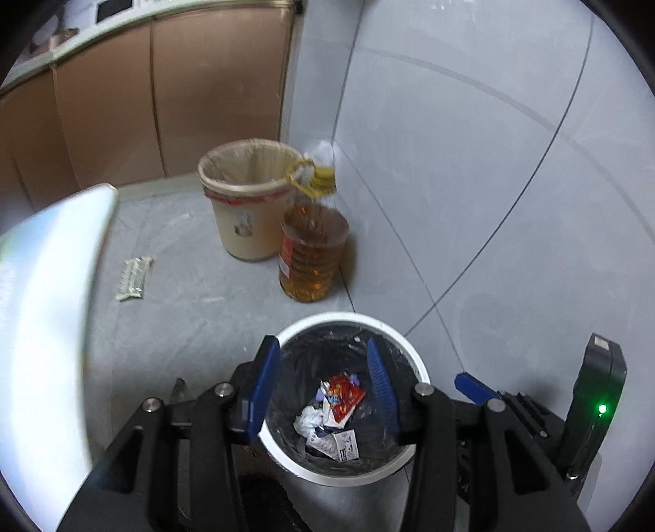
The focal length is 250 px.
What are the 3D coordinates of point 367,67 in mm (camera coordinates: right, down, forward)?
(98, -482, 430)

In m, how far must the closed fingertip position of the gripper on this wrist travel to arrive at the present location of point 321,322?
0.230

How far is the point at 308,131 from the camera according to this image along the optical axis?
66.7 cm

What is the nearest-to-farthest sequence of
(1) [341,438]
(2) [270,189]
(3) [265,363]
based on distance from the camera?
(3) [265,363], (1) [341,438], (2) [270,189]

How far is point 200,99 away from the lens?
1.984 ft

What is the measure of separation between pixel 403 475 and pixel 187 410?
601mm

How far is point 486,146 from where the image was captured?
0.221 meters

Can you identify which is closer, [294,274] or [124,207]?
[294,274]

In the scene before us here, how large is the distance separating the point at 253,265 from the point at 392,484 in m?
0.702

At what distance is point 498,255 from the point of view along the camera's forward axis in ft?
0.780

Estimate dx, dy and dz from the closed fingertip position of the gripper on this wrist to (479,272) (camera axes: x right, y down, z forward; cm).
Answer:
(19.2, -3.8, 14.0)

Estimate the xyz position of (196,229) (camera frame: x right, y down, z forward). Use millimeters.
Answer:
(-440, -157, 775)

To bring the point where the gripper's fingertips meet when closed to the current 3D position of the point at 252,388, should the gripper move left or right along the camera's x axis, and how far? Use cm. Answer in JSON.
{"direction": "left", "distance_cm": 2.5}

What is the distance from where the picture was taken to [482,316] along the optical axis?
0.880ft

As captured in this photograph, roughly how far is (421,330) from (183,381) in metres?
0.526

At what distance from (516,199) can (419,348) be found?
0.297 metres

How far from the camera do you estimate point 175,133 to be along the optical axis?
66.9 cm

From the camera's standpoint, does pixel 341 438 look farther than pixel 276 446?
Yes

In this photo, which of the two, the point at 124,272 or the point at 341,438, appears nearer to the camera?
the point at 341,438

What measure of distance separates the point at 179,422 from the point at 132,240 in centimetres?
91.9

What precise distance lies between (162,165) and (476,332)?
1062 mm

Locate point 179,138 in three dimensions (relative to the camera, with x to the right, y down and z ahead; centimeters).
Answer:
(-51.8, -48.9, 69.1)

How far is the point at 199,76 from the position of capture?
537 mm

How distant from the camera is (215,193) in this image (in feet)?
1.697

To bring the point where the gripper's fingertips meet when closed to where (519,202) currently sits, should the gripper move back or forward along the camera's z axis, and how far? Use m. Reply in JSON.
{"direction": "forward", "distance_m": 0.067}

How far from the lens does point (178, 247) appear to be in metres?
0.718

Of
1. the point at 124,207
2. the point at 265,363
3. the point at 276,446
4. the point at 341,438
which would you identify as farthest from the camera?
the point at 124,207
